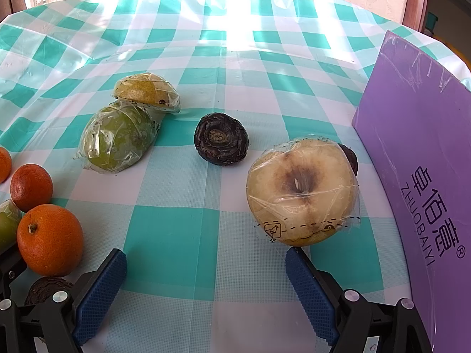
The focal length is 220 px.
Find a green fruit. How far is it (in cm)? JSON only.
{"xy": [117, 136], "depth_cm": 14.4}
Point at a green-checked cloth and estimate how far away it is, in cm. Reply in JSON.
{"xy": [206, 331], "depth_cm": 9.5}
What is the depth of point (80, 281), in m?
0.08
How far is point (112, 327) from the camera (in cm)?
9.4
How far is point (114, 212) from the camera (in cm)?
13.8
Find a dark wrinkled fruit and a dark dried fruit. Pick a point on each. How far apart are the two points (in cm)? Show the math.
Dark wrinkled fruit: at (220, 137), depth ≈ 14.7 cm
Dark dried fruit: at (44, 287), depth ≈ 8.4 cm
Difference in the image plane ≈ 13.0 cm
Depth difference = 14.7 - 8.4 = 6.3 cm
Distance = sqrt(difference in the image plane^2 + depth difference^2) = sqrt(13.0^2 + 6.3^2) = 14.4 cm
